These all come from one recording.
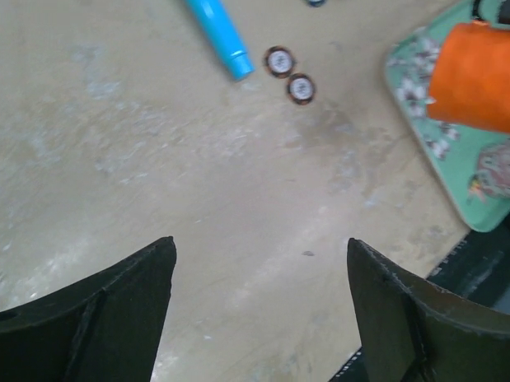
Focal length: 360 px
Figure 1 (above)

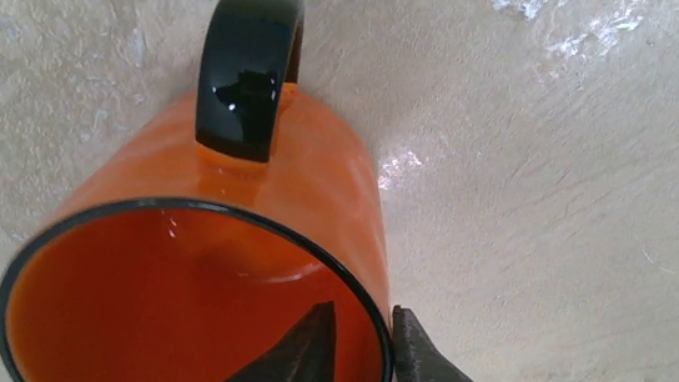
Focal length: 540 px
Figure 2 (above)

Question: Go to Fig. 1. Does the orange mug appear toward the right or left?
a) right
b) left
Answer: a

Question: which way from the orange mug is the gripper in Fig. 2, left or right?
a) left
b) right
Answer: b

